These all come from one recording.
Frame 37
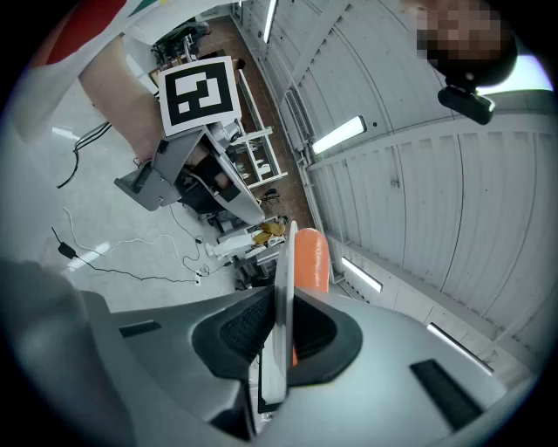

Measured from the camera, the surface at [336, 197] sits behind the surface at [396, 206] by 4 feet.
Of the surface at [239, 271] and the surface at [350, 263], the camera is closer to the surface at [350, 263].
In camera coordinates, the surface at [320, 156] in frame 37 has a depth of 8 feet.
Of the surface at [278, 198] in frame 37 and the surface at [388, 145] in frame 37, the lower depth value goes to the surface at [388, 145] in frame 37.
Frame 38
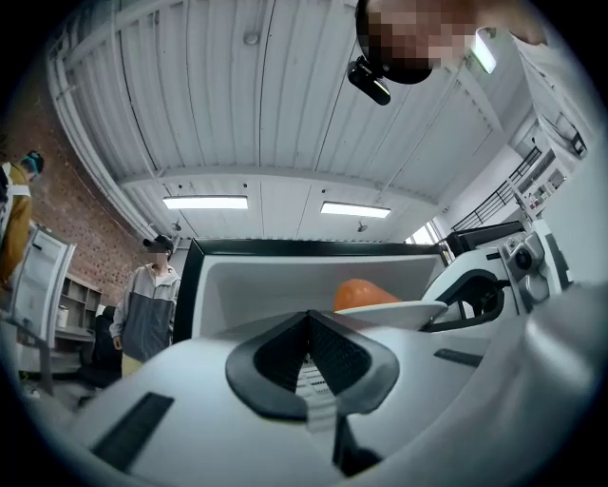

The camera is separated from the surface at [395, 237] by 12 feet.
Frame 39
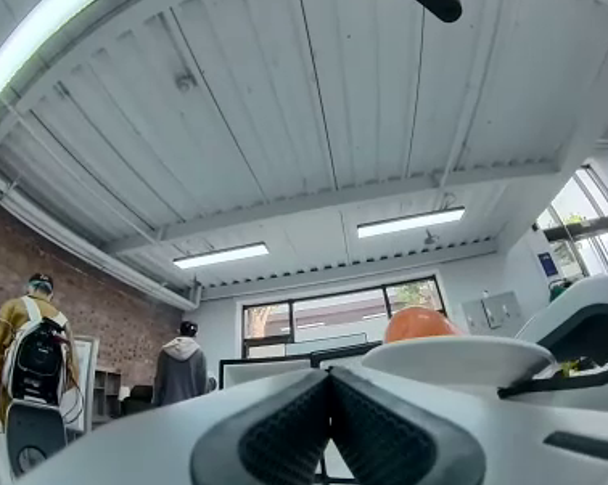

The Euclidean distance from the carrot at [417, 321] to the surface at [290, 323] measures 14 feet.
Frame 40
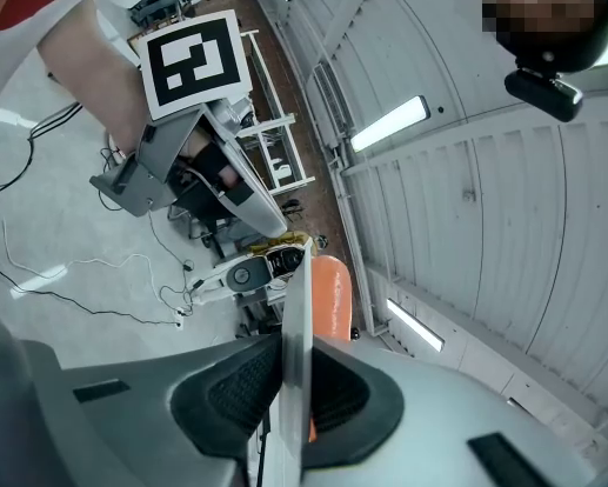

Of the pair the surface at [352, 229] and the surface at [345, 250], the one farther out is the surface at [345, 250].
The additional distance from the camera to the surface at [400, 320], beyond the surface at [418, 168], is 5 feet.
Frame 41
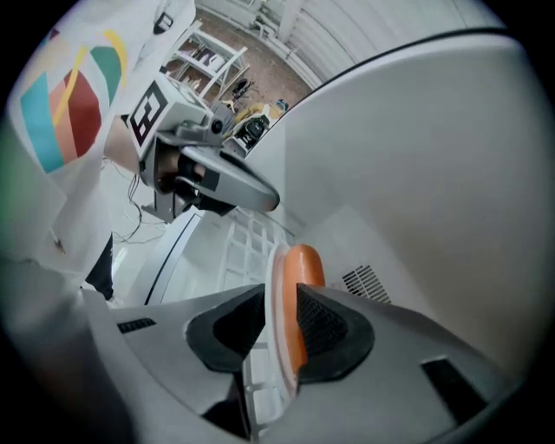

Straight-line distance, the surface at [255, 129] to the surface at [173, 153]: 5 feet.
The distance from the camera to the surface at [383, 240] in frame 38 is 13 feet.
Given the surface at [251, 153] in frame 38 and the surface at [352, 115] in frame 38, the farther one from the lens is the surface at [251, 153] in frame 38.
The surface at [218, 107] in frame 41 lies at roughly 5 feet from the camera.
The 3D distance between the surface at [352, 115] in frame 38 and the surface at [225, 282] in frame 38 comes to 6 feet.
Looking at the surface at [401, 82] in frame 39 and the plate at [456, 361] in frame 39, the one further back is the surface at [401, 82] in frame 39.
